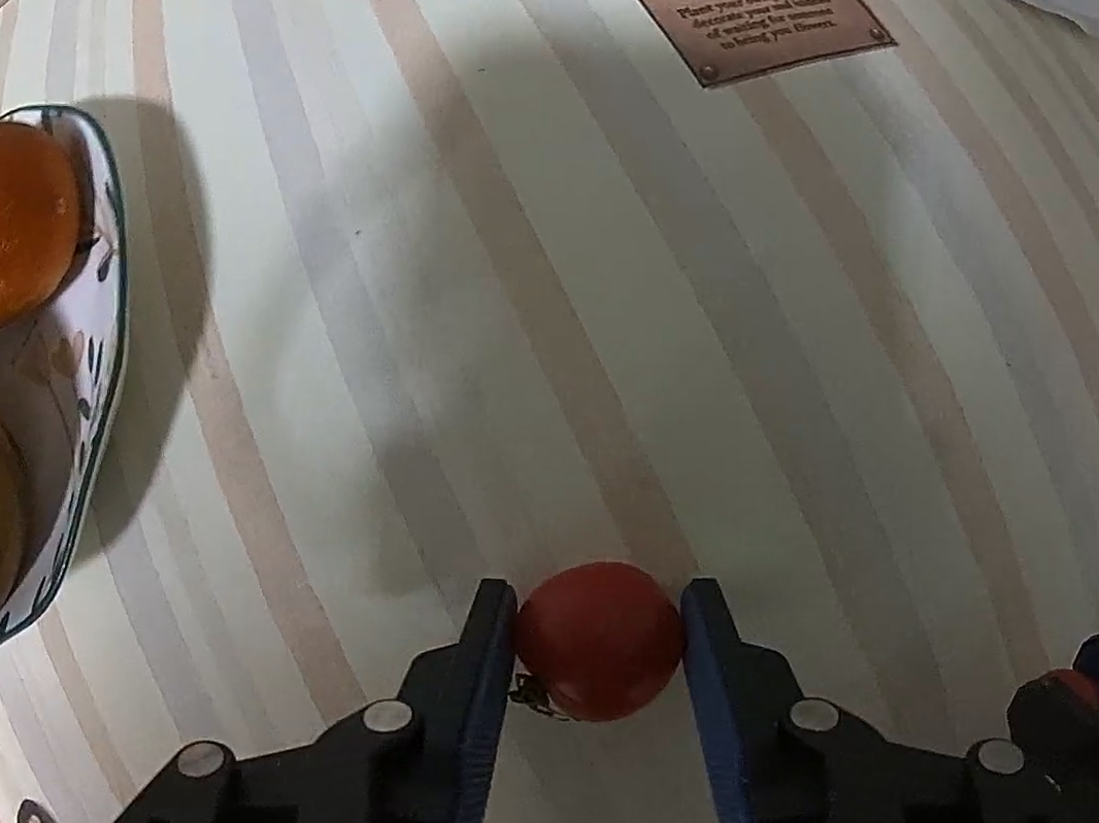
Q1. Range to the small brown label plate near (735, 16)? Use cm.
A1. About 15.4 centimetres.

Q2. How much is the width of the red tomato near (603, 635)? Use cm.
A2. About 2.9 centimetres.

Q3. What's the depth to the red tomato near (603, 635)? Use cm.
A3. About 11.1 centimetres.

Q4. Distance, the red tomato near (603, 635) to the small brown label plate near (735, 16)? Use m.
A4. About 0.170 metres.

